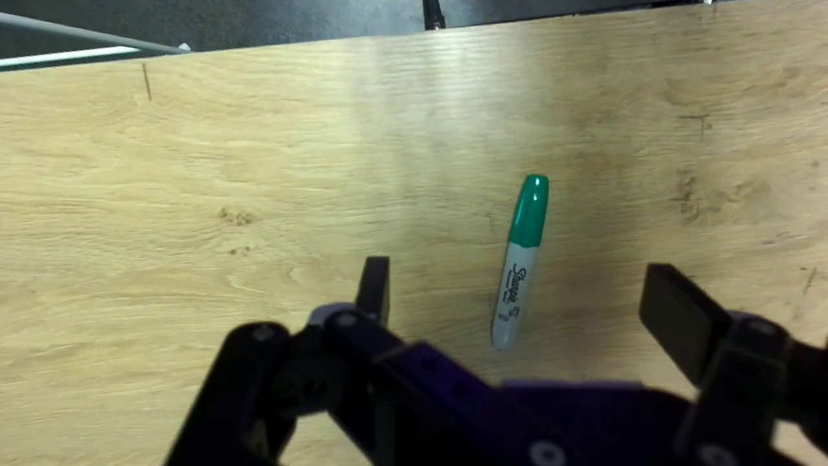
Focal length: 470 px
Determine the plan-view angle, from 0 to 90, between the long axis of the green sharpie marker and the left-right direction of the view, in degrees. 82
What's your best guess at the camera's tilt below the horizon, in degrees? 75
